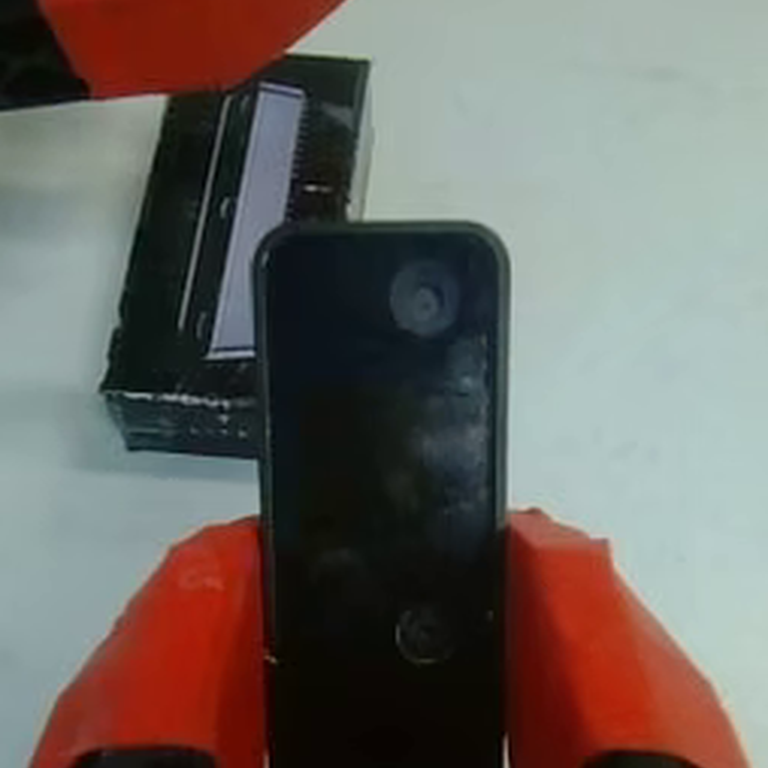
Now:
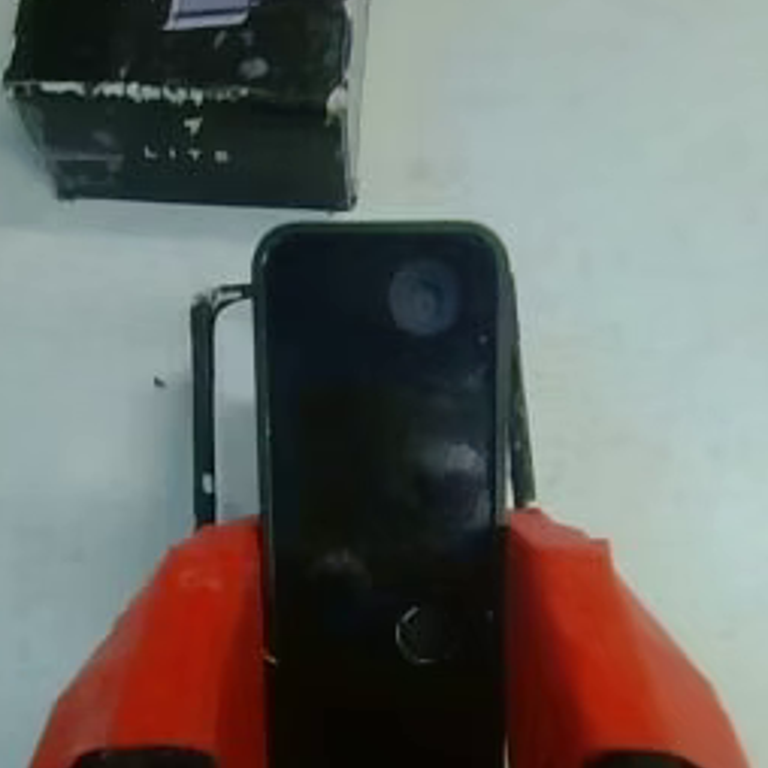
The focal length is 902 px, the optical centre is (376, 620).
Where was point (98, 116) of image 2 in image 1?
[160, 410]
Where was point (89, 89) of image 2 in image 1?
[155, 396]
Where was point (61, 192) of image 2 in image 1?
[130, 447]
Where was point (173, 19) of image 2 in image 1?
[212, 352]
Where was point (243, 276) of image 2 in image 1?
[253, 511]
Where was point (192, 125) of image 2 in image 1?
[222, 418]
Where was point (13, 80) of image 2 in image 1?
[105, 389]
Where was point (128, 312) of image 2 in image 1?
[171, 534]
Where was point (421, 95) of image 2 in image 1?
hidden
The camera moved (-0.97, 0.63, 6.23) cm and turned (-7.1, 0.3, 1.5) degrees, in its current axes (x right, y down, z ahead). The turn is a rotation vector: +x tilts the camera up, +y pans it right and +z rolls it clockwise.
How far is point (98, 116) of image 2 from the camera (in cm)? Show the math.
In image 1: (160, 410)
Lens distortion: small
Without the rotation = (160, 410) rotated by (7.1, -0.3, -1.5) degrees = (140, 294)
Disparity in y = 294 - 116 = 178 px
Pixels from centre = 294 - 620 = -326 px
Depth = (focal length * move down - pixels from centre * move ahead) / disparity = (902 * 0.63 - (-326) * 6.23) / 178 = (568.26 - (-2030.98)) / 178 = 2599.24 / 178 = 14.6 cm
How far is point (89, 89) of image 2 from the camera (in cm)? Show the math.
In image 1: (155, 396)
Lens distortion: small
Without the rotation = (155, 396) rotated by (7.1, -0.3, -1.5) degrees = (134, 279)
Disparity in y = 279 - 89 = 190 px
Pixels from centre = 279 - 620 = -341 px
Depth = (focal length * move down - pixels from centre * move ahead) / disparity = (902 * 0.63 - (-341) * 6.23) / 190 = (568.26 - (-2124.43)) / 190 = 2692.69 / 190 = 14.2 cm
